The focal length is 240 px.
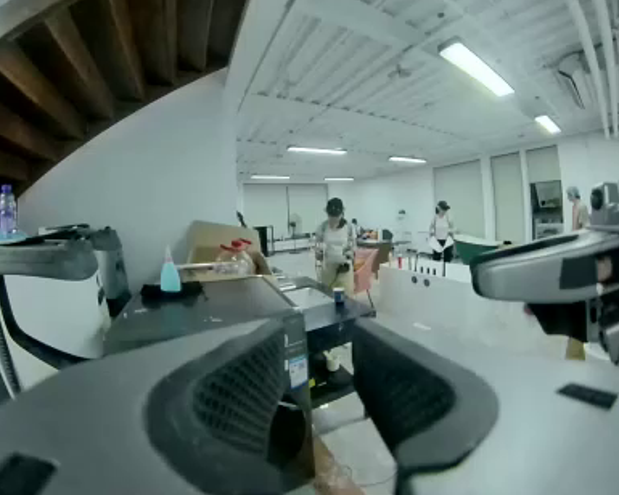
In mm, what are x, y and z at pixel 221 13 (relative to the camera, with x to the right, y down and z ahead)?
(-634, -1556, 1137)

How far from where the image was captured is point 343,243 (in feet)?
7.034

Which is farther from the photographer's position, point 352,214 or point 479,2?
point 352,214

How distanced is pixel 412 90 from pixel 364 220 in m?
4.180

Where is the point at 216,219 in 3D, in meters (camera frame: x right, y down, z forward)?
(-0.808, -0.228, 2.025)

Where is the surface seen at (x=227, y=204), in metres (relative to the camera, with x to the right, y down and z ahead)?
(-0.757, -0.377, 2.151)

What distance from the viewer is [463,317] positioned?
2657 millimetres

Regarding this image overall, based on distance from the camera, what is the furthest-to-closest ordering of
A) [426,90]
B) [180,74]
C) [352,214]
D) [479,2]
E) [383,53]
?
1. [352,214]
2. [426,90]
3. [383,53]
4. [180,74]
5. [479,2]

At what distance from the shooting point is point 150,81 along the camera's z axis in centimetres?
143.6

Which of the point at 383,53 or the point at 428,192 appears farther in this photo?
the point at 428,192

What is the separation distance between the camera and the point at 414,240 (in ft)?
19.018

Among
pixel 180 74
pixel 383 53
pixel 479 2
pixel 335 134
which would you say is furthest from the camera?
pixel 335 134

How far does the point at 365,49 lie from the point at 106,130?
227.8 cm

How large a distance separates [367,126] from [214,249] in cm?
314.1

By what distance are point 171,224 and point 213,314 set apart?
136.8 cm

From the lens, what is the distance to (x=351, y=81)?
2.258 m

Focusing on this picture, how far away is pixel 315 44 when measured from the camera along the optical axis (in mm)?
1629

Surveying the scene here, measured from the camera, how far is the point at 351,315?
138.8cm

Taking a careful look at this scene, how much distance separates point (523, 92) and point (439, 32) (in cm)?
194.5

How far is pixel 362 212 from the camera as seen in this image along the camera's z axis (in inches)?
252.17

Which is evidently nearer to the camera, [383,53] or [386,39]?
[386,39]

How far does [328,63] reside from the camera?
6.315 feet

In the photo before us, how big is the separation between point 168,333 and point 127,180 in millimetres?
1560
